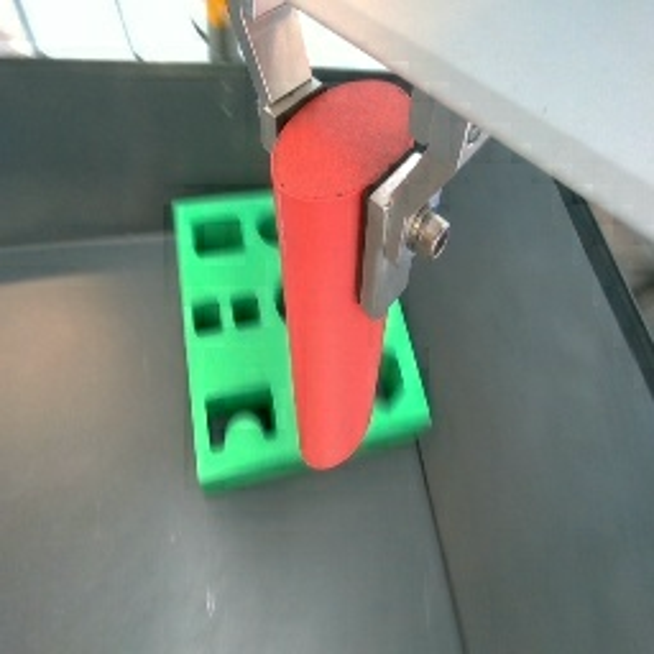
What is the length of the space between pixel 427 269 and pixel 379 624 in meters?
0.287

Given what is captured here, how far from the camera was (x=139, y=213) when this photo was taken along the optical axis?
452mm

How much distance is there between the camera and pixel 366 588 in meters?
0.384

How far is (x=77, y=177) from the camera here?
412mm

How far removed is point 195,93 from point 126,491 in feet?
0.985

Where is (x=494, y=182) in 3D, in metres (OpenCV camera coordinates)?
(0.192, -0.119, 0.435)

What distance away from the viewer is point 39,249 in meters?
0.440

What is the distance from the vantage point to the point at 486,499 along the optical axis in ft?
1.271

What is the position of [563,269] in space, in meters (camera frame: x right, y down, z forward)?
(0.233, -0.041, 0.379)

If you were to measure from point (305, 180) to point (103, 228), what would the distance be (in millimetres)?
411

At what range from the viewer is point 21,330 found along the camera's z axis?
1.330 ft

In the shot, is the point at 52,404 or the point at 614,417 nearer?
the point at 614,417

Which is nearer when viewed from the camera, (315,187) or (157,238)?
(315,187)

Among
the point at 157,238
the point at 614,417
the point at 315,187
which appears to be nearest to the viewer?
the point at 315,187

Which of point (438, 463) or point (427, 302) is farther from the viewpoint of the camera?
point (427, 302)

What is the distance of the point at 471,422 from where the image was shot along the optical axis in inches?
16.08

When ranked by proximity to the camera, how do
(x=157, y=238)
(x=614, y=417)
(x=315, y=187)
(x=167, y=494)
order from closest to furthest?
(x=315, y=187) → (x=614, y=417) → (x=167, y=494) → (x=157, y=238)

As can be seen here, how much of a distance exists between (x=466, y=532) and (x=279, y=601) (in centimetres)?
18.8

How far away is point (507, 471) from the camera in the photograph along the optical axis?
1.247ft

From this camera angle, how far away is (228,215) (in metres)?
0.443

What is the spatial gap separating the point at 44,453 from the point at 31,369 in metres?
0.069

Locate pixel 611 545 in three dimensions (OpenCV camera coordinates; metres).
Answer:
(0.240, 0.135, 0.324)

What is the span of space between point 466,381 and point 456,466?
0.066 meters
